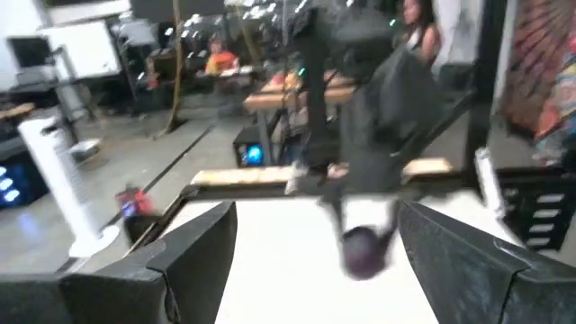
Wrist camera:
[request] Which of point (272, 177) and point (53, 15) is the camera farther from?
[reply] point (53, 15)
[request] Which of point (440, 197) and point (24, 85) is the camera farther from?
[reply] point (24, 85)
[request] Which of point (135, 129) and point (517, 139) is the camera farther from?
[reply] point (135, 129)
